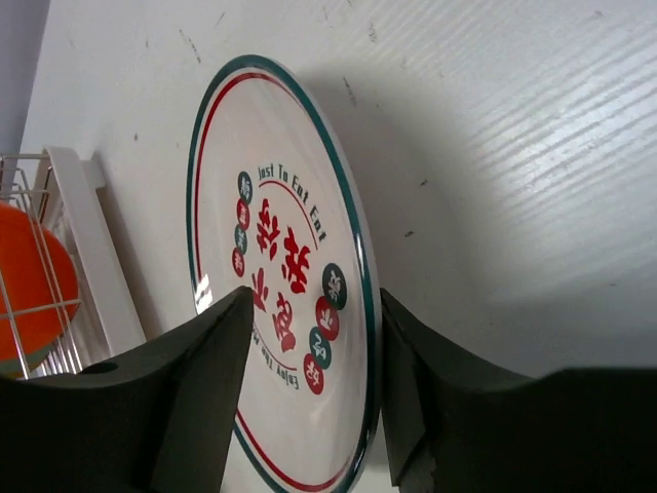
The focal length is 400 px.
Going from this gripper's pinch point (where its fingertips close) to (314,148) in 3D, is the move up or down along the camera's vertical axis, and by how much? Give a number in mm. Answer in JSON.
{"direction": "up", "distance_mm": 53}

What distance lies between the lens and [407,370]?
0.09 metres

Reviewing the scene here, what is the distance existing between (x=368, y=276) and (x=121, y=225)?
33.9 cm

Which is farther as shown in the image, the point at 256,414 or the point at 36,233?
the point at 36,233

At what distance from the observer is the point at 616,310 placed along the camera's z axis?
12.1 centimetres

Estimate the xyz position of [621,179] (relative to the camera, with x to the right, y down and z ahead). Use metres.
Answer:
(0.085, -0.021, 0.116)

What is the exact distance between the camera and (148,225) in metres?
0.34

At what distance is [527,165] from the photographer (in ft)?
0.43

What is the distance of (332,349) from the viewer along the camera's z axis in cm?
16.1

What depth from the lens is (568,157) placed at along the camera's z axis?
4.88 inches

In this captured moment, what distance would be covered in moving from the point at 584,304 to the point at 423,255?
0.06 m

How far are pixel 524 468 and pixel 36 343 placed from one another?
0.39 m

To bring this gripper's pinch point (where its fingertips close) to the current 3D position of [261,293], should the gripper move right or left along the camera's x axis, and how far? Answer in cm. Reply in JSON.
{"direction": "left", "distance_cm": 2.7}

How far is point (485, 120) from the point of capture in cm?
13.9

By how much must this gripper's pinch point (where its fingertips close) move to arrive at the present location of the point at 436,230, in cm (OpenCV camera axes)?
(4.9, -2.5, 0.9)

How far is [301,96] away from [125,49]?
10.57 inches

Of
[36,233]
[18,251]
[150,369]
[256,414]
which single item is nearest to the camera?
[150,369]

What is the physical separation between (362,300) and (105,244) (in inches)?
12.62

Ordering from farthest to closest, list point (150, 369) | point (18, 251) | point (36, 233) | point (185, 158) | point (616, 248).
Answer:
point (36, 233) → point (18, 251) → point (185, 158) → point (616, 248) → point (150, 369)

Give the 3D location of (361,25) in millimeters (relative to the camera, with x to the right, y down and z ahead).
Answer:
(14, -95, 167)

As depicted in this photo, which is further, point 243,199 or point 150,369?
point 243,199

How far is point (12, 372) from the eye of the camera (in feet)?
1.15

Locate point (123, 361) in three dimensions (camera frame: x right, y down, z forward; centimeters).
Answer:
(-4.1, 2.2, 8.0)

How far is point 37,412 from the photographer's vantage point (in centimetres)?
4.5

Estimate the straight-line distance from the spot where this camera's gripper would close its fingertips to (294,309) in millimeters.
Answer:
37

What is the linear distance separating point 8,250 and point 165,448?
0.35m

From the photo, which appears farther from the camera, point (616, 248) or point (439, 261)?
point (439, 261)
